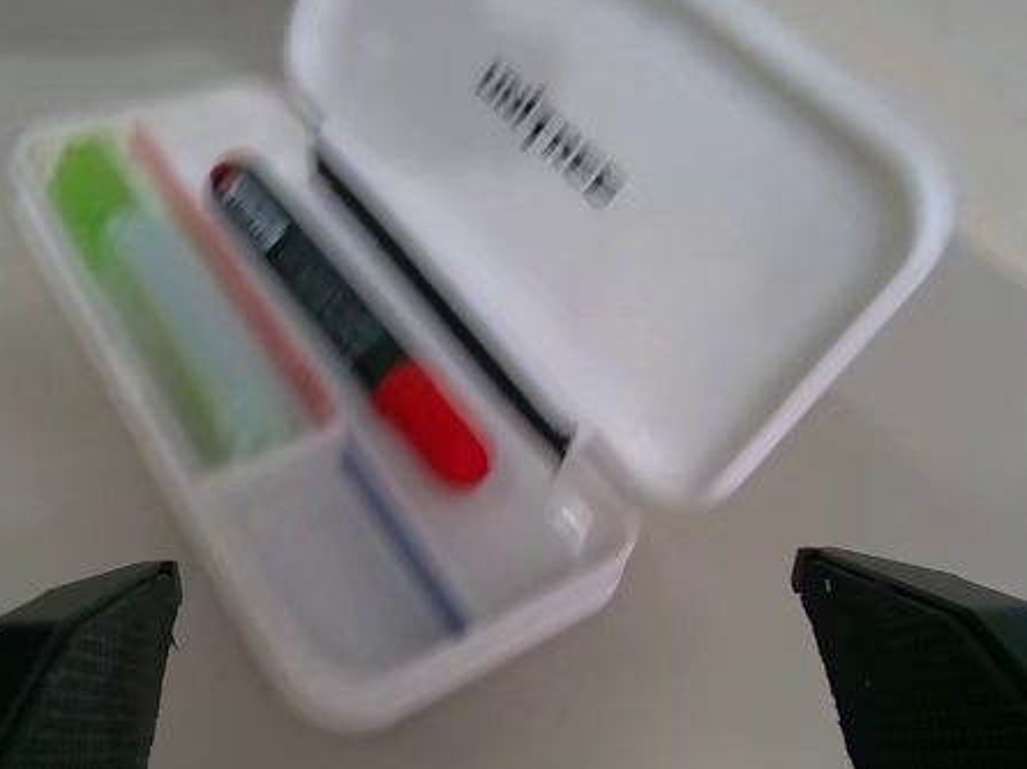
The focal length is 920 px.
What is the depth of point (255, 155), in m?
0.287
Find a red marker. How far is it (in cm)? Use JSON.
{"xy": [402, 391], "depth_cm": 22.4}
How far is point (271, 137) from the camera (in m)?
0.286
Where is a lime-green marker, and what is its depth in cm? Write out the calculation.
Position in the image: (218, 379)
Edges: (126, 322), (209, 272)
Span in the image = √((209 - 126)² + (322 - 272)²) = 97 px
Real span ≈ 2.4 cm
Depth = focal length · real span / span in the image = 920 · 2.4 / 97 = 22.8 cm
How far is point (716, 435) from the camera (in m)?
0.196
